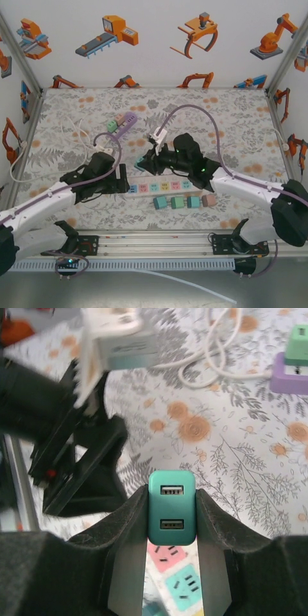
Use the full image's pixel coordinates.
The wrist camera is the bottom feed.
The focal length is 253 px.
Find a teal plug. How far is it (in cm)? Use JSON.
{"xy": [170, 507], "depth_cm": 13.3}
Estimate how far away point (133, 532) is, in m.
0.09
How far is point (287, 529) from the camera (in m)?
0.29
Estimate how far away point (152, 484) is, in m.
0.13
